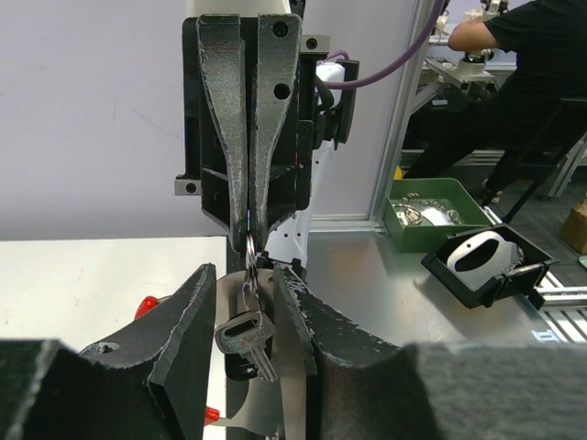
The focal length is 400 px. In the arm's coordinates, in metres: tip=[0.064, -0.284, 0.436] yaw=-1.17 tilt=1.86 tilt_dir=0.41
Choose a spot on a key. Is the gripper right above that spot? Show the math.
Key: pixel (244, 334)
Where the gripper would land: (246, 330)
Error right in the image ≈ -0.001 m
Error up in the image ≈ 0.000 m
Image right, in the arm's axes = (cos(yaw), sin(yaw)) = (cos(-1.17), sin(-1.17)) = (0.390, -0.921)
Image up, in the arm's axes = (-sin(yaw), cos(yaw)) = (0.921, 0.390)
Move = error right * image right + error up * image up = -0.001 * (0.390, -0.921) + 0.000 * (0.921, 0.390) = (0.000, 0.001) m
Target = tip + move = (0.064, -0.284) + (0.000, 0.001) = (0.064, -0.283) m
Distance to move = sqrt(0.000^2 + 0.001^2) = 0.001 m
Lined up (within 0.02 m)? 0.001 < 0.02, so yes
